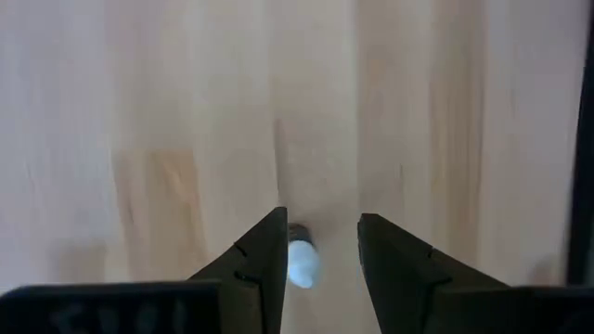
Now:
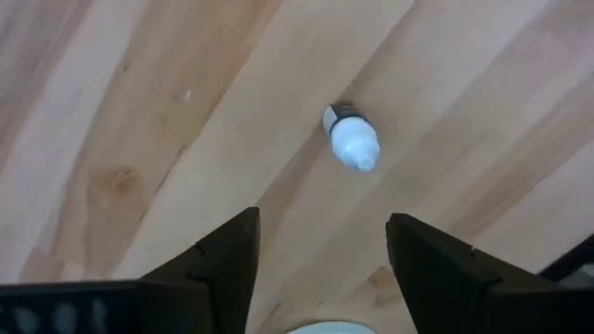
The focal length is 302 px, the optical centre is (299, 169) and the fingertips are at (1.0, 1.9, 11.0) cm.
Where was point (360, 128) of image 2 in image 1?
[297, 251]
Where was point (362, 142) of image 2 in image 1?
[296, 266]
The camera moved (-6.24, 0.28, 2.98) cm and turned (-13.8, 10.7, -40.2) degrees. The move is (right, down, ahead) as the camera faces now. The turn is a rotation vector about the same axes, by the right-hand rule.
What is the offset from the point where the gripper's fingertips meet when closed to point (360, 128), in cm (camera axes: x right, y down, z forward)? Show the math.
Match in image 1: (297, 251)
Lens distortion: small
With the camera's turn undone = (297, 251) rotated by (13.8, -10.7, 40.2) degrees = (217, 144)
Parallax in x = 217 - 360 = -143 px
Pixels from centre = 217 - 299 = -82 px
Depth = (focal length · move right - pixels from centre · move ahead) / parallax = (302 · (-6.24) - (-82) · 2.98) / (-143) = (-1884.48 - (-244.36)) / (-143) = -1640.12 / (-143) = 11.5 cm
Right of the camera = (x - centre x) · depth / focal length = (360 - 299) · 11.5 / 302 = 2.3 cm
Down from the camera = (y - centre y) · depth / focal length = (128 - 169) · 11.5 / 302 = -1.6 cm
From the fingertips = (right, down, depth) - fingertips = (2.3, -1.6, 11.5) - (1.0, 1.9, 11.0) = (1.3, -3.5, 0.5) cm
Between the fingers? no
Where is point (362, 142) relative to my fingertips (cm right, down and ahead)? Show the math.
Match in image 1: (296, 266)
Lens distortion: small
With the camera's turn undone = (296, 266) rotated by (13.8, -10.7, 40.2) degrees = (207, 154)
Parallax in x = 207 - 362 = -155 px
Pixels from centre = 207 - 299 = -92 px
Depth = (focal length · move right - pixels from centre · move ahead) / parallax = (302 · (-6.24) - (-92) · 2.98) / (-155) = (-1884.48 - (-274.16)) / (-155) = -1610.32 / (-155) = 10.4 cm
Right of the camera = (x - centre x) · depth / focal length = (362 - 299) · 10.4 / 302 = 2.2 cm
Down from the camera = (y - centre y) · depth / focal length = (142 - 169) · 10.4 / 302 = -0.9 cm
From the fingertips = (right, down, depth) - fingertips = (2.2, -0.9, 10.4) - (1.0, 1.9, 11.0) = (1.2, -2.8, -0.6) cm
Between the fingers? no
